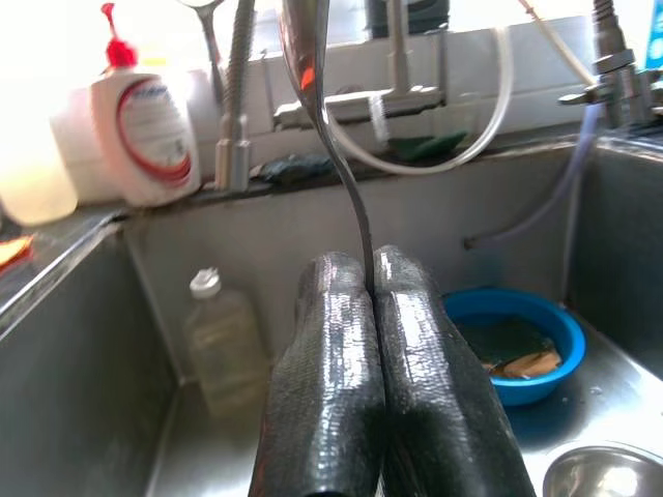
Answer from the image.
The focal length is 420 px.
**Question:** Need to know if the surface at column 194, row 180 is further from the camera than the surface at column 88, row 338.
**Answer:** Yes

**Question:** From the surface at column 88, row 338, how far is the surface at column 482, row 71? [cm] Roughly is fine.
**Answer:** Approx. 47 centimeters

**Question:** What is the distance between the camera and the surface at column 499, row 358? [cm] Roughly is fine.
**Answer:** Approx. 44 centimeters

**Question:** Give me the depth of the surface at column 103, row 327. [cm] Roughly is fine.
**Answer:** Approx. 35 centimeters

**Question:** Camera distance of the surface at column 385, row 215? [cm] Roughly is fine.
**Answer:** Approx. 46 centimeters

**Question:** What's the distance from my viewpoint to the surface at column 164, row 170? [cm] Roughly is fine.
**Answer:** Approx. 42 centimeters

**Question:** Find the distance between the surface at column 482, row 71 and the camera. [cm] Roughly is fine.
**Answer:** Approx. 45 centimeters

